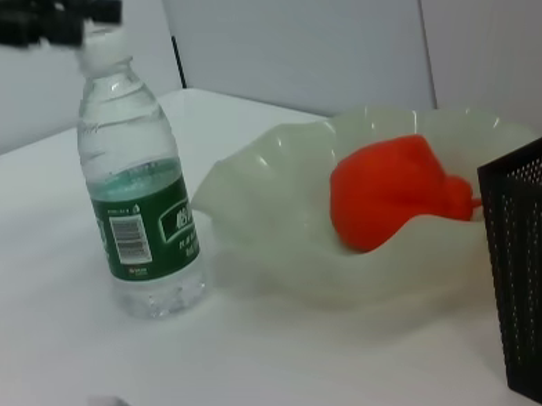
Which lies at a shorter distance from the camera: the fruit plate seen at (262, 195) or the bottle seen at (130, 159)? The bottle
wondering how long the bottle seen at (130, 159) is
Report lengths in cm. 17.9 centimeters
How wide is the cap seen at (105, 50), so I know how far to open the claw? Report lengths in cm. 2.9 centimeters
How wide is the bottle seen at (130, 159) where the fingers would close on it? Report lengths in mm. 57 millimeters
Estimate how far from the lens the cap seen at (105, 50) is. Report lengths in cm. 48.6 centimeters
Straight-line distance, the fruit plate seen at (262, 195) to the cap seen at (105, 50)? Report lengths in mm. 173 millimeters
